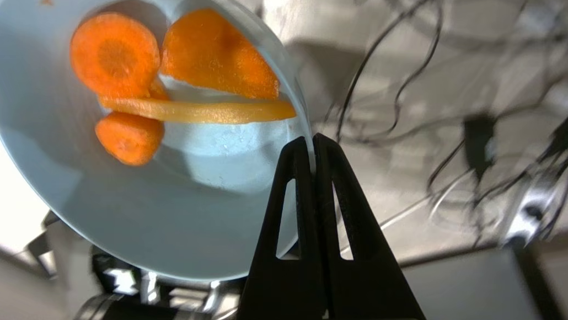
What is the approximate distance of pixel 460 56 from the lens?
0.573 meters

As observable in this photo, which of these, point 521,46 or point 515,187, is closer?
point 521,46

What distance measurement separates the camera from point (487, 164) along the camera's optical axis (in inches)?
28.00

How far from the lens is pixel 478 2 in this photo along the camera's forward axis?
0.517m

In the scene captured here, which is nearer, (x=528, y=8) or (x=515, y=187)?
(x=528, y=8)

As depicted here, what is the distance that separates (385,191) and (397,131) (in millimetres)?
168

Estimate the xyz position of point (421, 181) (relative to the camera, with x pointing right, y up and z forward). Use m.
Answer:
(0.292, -0.045, 0.760)

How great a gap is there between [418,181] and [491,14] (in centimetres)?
35.1

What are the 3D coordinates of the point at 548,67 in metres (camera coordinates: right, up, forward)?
(0.428, 0.149, 0.572)

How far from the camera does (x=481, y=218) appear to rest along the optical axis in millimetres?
824

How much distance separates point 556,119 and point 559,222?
308 mm

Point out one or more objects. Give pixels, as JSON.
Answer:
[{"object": "light-blue dish", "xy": [93, 205]}, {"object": "scraps", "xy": [191, 59]}]

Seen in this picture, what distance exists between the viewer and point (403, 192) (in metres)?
0.789

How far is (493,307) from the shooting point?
854 millimetres

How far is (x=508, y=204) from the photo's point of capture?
78.7cm

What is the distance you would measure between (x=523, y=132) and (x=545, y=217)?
0.271 m

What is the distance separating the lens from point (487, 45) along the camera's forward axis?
0.557 m
